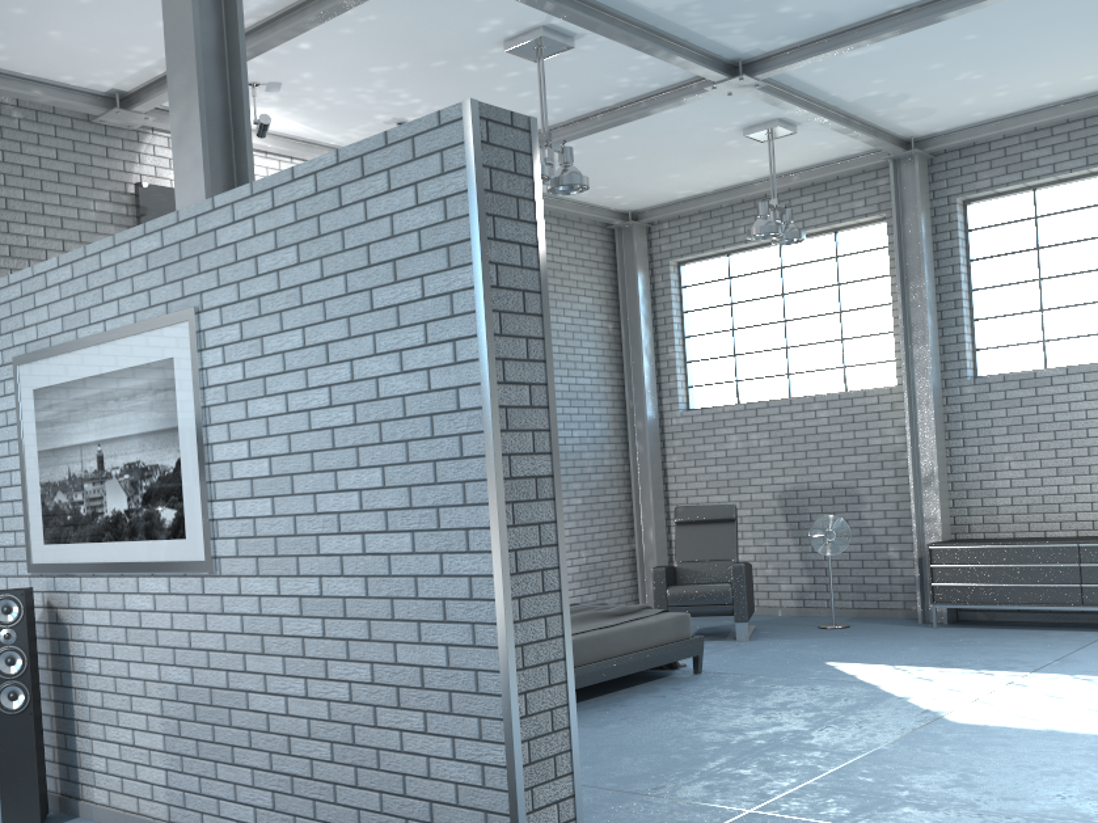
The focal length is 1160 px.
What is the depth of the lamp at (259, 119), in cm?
736.9
